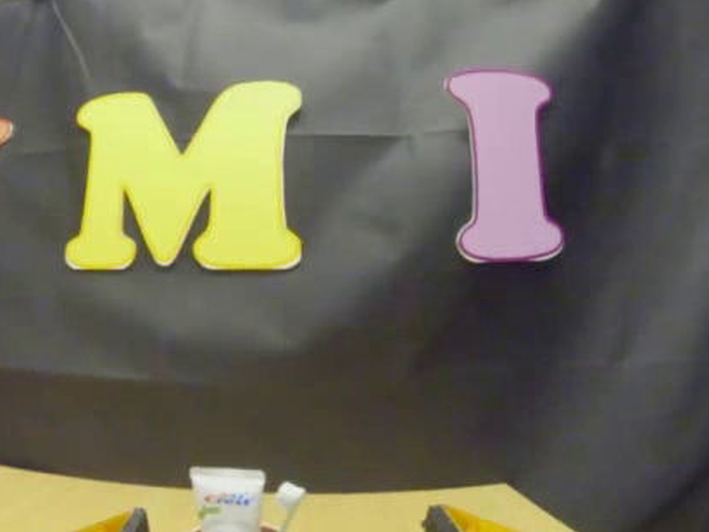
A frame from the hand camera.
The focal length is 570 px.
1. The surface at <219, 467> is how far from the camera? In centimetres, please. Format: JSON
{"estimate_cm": 72.6}
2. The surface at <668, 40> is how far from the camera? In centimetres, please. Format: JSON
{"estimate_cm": 80.6}
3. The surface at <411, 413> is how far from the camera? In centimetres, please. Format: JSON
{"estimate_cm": 74.6}
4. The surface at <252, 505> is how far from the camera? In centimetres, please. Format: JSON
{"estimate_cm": 32.5}
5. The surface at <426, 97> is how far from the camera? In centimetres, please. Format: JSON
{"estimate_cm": 78.3}
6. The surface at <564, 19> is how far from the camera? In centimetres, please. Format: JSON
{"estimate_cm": 80.5}
